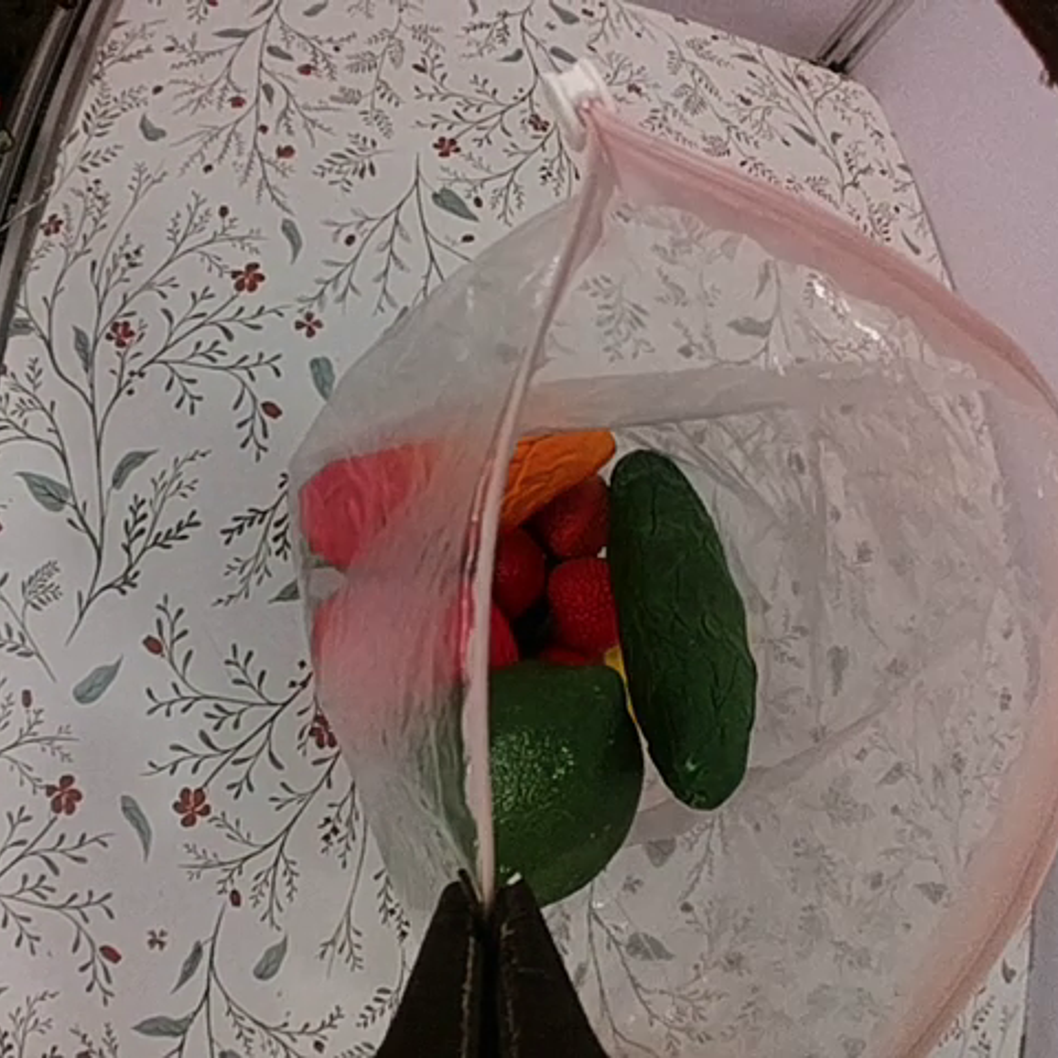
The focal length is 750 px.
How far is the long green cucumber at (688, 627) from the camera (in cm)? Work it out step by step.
True size ~ 3.5 cm
Opposite edges: (622, 640), (746, 617)
Size in the image = sqrt((746 - 622)**2 + (640 - 617)**2) = 126 px
Depth = focal length * true size / size in the image = 750 * 3.5 / 126 = 20.8 cm
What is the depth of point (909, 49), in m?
0.557
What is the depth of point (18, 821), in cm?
29.0
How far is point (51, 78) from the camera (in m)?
0.390
